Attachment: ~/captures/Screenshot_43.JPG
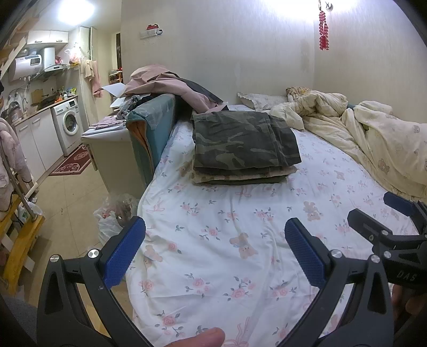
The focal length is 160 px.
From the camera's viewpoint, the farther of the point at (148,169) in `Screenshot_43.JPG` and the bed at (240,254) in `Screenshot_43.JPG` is the point at (148,169) in `Screenshot_43.JPG`.
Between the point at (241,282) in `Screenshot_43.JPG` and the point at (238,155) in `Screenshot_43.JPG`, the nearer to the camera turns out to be the point at (241,282) in `Screenshot_43.JPG`.
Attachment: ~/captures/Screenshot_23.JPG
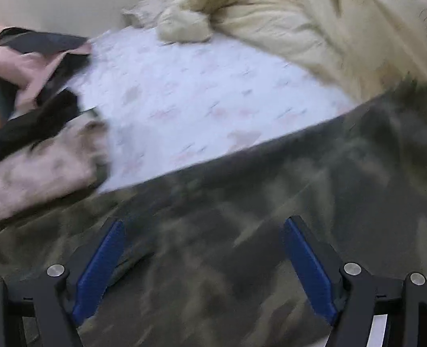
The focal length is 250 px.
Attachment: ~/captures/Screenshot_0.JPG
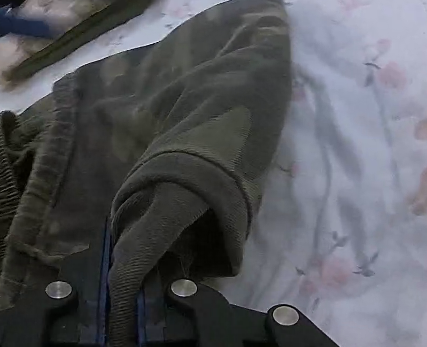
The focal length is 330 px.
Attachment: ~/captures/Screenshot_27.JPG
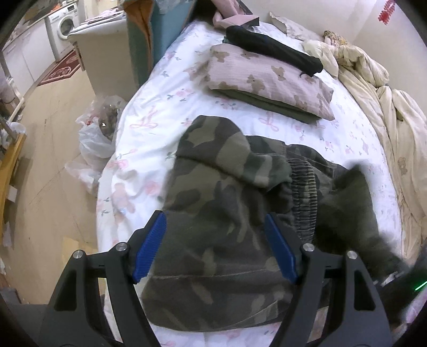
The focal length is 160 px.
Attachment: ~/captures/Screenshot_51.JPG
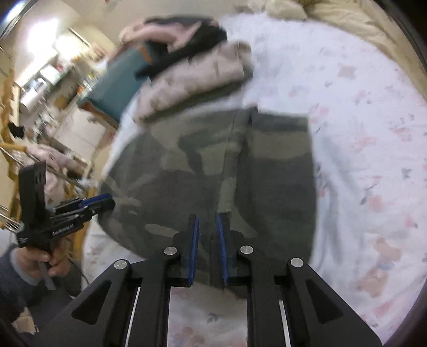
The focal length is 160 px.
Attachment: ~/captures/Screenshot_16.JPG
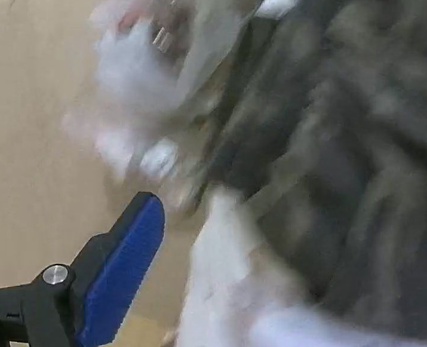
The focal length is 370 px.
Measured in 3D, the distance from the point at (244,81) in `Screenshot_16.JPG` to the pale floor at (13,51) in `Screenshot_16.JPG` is 1057 mm.
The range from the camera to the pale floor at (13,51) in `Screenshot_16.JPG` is 1013 mm.
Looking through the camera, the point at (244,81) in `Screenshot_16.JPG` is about 255 mm away.
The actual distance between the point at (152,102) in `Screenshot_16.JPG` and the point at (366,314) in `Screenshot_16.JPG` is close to 579 mm.
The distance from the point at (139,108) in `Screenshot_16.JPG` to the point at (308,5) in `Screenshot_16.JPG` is 527 mm.
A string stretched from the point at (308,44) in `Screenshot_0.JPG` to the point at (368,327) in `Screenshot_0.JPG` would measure 214 mm.
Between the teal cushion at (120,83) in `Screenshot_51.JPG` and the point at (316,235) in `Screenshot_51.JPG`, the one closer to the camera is the point at (316,235) in `Screenshot_51.JPG`.
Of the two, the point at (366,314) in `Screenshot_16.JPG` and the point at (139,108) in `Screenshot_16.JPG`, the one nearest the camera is the point at (366,314) in `Screenshot_16.JPG`.
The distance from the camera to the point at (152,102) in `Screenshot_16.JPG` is 693 mm.
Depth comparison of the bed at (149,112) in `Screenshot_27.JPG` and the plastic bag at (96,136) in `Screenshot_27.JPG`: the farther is the plastic bag.
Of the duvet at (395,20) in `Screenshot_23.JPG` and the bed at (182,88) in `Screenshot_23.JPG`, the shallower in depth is the duvet.
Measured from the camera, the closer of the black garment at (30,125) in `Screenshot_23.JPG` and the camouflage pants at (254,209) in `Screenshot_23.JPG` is the camouflage pants.
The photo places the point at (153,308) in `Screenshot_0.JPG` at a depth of 83 mm.
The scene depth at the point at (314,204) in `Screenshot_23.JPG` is 263 mm.
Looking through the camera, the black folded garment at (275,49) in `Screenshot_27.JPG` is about 293 mm away.
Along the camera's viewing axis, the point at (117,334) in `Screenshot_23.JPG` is 213 mm out.
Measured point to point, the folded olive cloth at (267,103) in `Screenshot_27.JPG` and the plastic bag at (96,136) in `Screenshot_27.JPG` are 638 mm apart.
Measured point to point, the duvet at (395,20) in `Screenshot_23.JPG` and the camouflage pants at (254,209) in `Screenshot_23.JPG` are 331 mm apart.
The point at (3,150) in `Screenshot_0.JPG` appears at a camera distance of 264 mm.
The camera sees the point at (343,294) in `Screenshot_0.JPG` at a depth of 176 mm.
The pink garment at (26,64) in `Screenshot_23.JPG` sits 620 mm from the camera.
